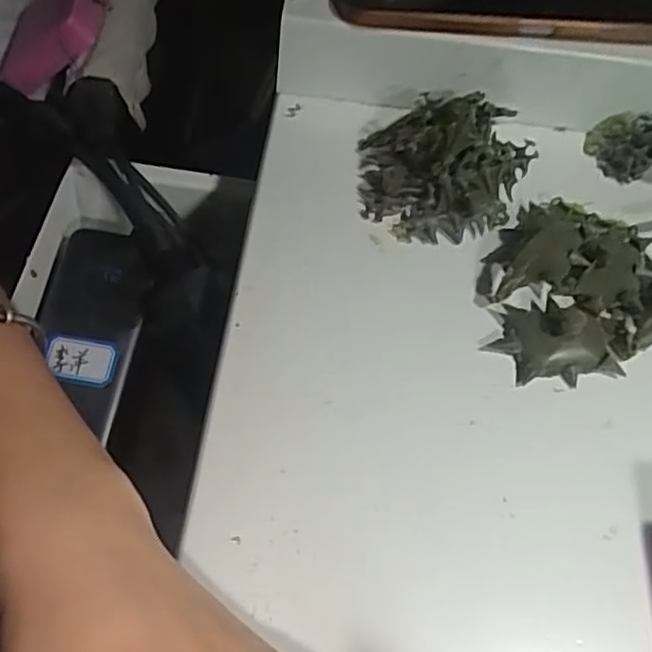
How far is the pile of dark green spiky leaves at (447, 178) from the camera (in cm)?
30.7
